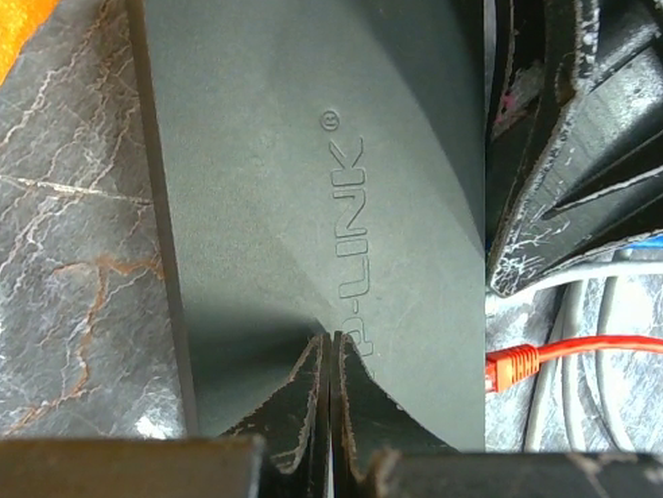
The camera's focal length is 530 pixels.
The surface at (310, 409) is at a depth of 0.09 metres.
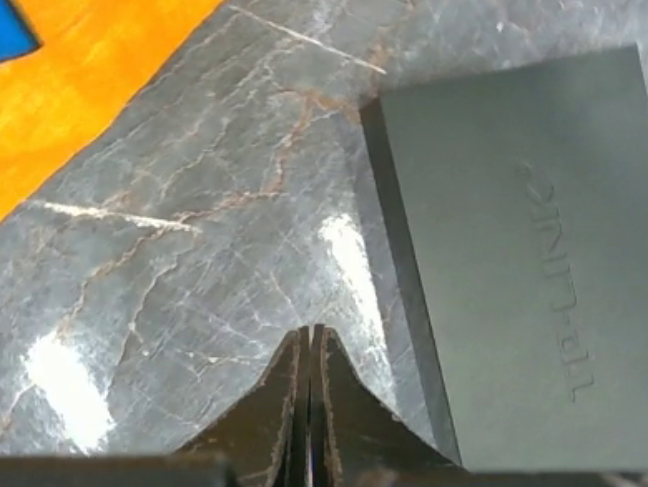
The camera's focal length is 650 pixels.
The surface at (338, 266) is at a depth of 0.24 metres.
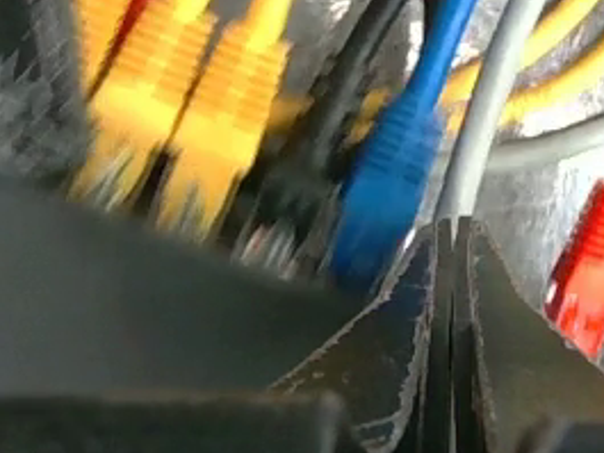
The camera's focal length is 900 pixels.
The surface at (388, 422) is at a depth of 0.07 metres.
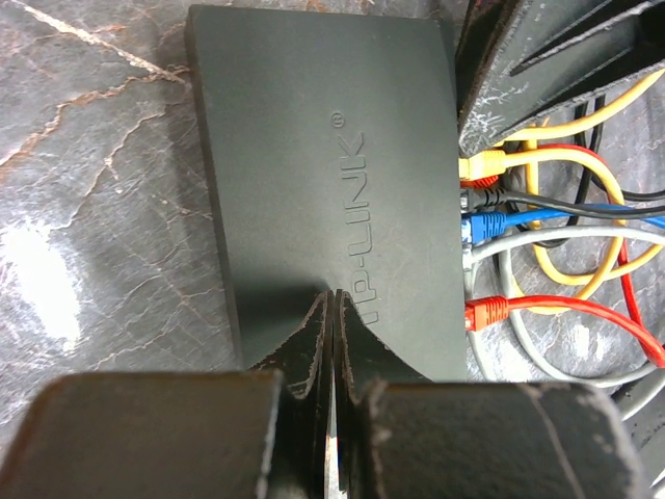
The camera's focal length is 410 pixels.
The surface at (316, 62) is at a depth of 0.14 metres.
